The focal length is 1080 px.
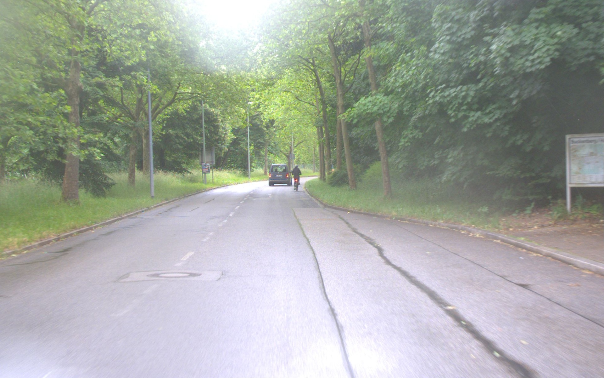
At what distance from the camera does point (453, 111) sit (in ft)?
88.9

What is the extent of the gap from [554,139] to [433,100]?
12.6ft

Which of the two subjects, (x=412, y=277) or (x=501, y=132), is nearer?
(x=412, y=277)

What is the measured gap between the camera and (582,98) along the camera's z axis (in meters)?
22.8

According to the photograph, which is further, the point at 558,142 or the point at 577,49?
the point at 558,142

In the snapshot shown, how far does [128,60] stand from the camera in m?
49.2

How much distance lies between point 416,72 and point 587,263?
38.1 ft

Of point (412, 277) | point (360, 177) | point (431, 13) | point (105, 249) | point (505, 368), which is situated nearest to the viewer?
point (505, 368)

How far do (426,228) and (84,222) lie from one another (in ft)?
29.6

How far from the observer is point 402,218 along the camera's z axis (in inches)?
1247

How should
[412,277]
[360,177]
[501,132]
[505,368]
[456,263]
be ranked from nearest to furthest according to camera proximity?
[505,368] → [412,277] → [456,263] → [501,132] → [360,177]

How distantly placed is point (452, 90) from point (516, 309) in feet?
54.5

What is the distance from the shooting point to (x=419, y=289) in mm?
13953

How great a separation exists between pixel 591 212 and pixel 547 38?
4.38 metres

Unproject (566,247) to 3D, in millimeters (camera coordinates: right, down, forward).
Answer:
(4626, 1079, 18740)

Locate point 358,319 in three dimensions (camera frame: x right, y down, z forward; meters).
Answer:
(0.60, 1.36, 11.03)

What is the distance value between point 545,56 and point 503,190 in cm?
1029

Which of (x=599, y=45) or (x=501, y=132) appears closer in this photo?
(x=599, y=45)

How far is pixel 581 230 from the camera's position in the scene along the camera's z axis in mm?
22086

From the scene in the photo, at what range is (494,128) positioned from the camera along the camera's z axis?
24.9 m

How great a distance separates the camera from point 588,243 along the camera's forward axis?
19121 millimetres

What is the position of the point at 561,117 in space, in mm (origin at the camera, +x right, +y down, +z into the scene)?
(5976, -1538, 24654)

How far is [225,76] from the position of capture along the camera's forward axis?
63.3 meters
